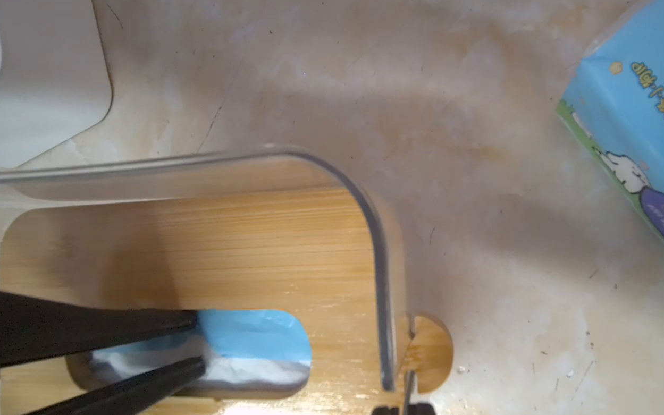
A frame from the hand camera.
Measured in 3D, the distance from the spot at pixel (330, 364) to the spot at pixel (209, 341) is 0.051 m.
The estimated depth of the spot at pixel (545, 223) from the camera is 0.165 m.
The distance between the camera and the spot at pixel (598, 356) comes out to 0.150 m.
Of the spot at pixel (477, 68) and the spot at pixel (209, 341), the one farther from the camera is the spot at pixel (477, 68).
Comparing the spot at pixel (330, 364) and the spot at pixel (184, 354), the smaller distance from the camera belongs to the spot at pixel (330, 364).
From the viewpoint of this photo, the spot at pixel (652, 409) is 0.139 m away.
